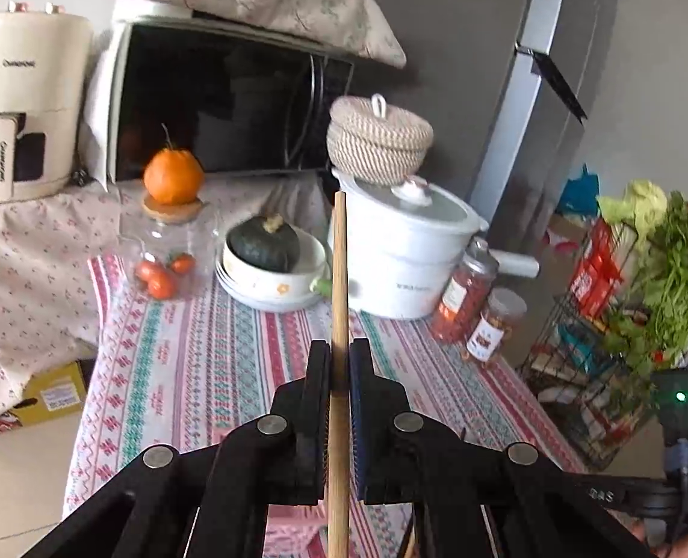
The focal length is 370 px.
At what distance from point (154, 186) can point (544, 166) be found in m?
1.000

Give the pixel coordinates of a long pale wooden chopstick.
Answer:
(338, 272)

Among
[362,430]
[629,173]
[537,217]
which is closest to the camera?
[362,430]

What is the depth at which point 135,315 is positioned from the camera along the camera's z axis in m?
0.435

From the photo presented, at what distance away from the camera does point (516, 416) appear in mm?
462

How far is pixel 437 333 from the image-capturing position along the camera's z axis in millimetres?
583

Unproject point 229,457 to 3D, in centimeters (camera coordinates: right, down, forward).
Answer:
(-2.2, 3.6, 6.4)

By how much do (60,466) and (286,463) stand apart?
706 mm

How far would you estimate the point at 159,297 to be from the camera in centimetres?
47.2

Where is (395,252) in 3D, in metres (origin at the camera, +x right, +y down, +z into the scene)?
(0.072, -0.037, 0.518)

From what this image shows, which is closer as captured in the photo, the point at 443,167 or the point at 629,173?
the point at 443,167

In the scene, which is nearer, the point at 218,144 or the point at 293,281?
the point at 293,281

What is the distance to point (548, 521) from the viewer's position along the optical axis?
0.149 ft

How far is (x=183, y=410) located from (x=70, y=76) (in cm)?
51.1

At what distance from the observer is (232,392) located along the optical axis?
39.2 centimetres

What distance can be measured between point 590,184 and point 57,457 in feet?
10.675

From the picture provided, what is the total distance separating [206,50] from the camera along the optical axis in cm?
45.3

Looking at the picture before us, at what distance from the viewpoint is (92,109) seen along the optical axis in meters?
0.446
